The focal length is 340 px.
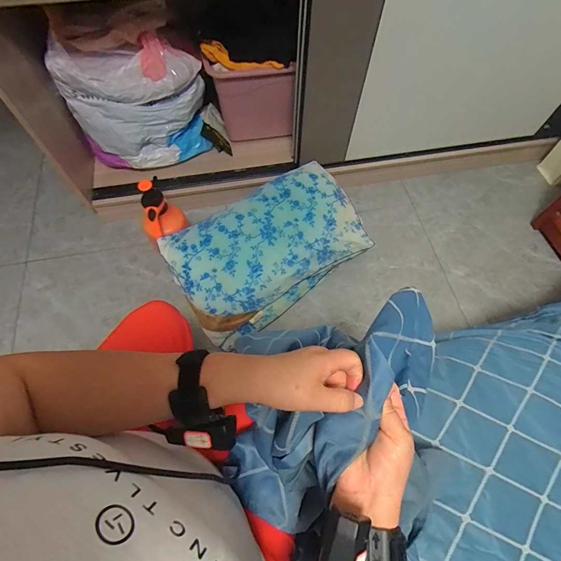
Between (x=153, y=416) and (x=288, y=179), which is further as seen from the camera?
(x=288, y=179)

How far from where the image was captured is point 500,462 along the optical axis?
0.559 meters

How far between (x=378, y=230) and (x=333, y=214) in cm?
33.1

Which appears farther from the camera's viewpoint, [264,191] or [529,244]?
[529,244]

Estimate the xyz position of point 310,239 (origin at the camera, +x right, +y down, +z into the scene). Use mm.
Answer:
(98, -133, 1103)

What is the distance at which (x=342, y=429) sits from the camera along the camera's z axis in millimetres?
339

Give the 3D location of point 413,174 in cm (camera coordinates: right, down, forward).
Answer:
(59.7, -47.3, 150.9)

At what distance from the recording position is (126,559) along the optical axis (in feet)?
0.641

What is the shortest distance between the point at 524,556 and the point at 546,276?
1.114 metres

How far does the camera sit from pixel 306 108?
110.0 centimetres

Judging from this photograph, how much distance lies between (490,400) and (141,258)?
1.253 meters

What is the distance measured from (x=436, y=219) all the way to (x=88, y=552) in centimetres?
148.7

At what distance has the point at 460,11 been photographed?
1082mm

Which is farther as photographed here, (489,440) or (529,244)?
(529,244)

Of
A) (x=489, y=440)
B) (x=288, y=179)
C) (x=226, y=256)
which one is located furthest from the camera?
(x=288, y=179)

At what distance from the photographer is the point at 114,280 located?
4.561 feet

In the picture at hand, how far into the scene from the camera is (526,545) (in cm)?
51.1

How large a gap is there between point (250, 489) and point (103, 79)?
142.6 centimetres

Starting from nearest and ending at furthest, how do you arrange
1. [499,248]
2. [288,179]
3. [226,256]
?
[226,256]
[288,179]
[499,248]

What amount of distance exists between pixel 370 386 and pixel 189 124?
1.293 metres

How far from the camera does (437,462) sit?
50.2 cm

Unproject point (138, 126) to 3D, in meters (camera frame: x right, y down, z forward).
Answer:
(-0.526, -0.570, 1.247)

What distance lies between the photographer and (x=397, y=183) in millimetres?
1493
